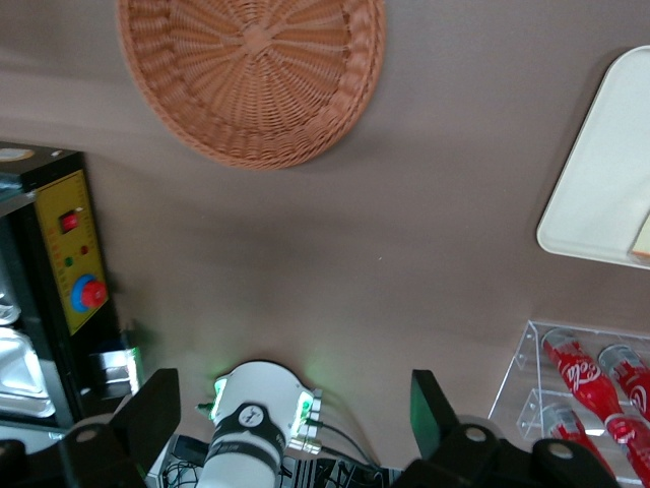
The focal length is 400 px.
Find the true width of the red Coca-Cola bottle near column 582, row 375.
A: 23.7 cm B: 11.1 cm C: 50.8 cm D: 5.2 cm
D
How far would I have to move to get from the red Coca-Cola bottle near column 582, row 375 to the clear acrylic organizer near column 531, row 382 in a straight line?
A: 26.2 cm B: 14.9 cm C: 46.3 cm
B
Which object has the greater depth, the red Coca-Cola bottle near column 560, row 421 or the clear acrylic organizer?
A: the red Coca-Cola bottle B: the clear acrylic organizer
B
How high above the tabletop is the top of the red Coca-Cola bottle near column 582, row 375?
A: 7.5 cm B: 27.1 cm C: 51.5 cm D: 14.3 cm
D
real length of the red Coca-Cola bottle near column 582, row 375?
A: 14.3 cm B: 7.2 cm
A
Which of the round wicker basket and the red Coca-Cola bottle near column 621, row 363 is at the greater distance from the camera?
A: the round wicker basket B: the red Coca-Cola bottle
B
